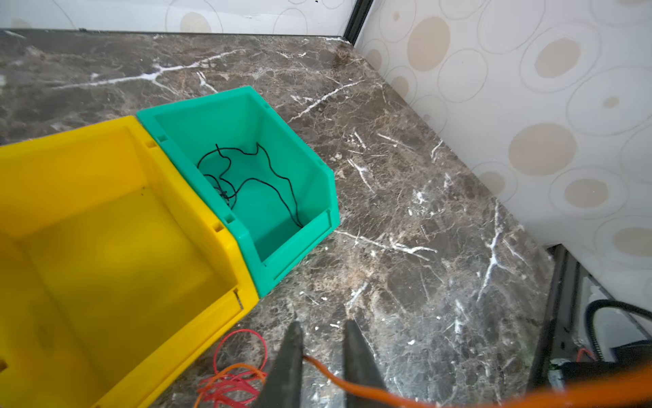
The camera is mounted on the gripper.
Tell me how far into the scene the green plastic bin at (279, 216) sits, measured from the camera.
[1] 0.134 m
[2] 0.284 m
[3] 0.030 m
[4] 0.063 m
2
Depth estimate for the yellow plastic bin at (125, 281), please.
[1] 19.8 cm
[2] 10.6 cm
1
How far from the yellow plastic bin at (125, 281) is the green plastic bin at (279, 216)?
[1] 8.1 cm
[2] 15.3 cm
2
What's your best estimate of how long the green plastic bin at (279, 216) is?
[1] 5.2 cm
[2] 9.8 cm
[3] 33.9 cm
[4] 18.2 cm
4
